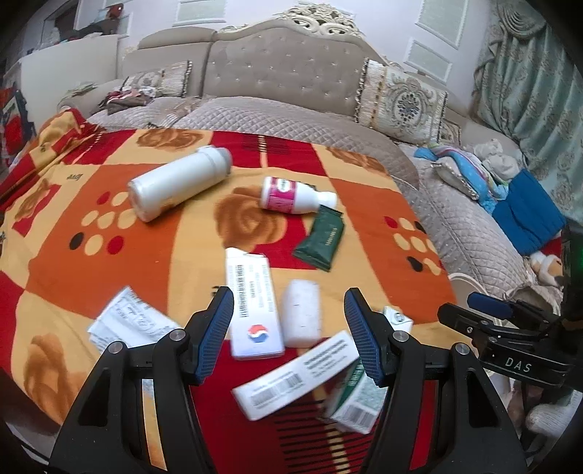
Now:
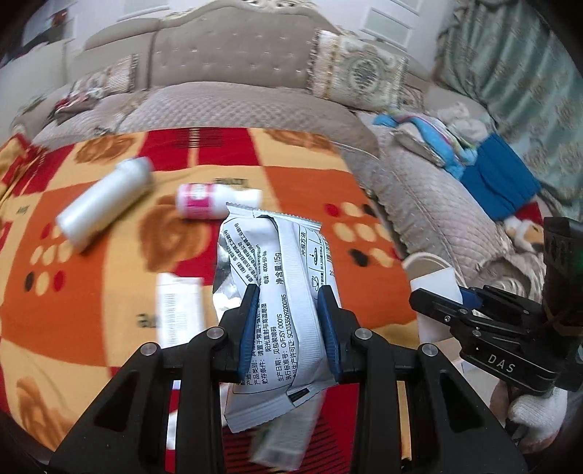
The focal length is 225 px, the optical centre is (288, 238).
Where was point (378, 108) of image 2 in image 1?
[419, 141]
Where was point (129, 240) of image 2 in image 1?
[204, 218]
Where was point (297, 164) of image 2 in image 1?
[358, 181]
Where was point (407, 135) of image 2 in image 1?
[446, 168]
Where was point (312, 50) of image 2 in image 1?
[360, 79]
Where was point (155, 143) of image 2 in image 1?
[222, 142]
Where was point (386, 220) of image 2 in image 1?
hidden
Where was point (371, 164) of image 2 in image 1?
[410, 195]
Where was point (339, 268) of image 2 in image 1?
[399, 269]
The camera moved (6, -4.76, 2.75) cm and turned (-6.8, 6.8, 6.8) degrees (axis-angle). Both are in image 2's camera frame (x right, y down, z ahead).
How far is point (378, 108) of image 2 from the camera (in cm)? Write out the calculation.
Same point in image 1: (419, 141)
Lens distortion: too large to triangulate
Depth by eye: about 127.5 cm
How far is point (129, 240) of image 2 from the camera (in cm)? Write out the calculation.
Same point in image 1: (204, 218)
Lens distortion: too large to triangulate
Depth by eye: about 25.2 cm
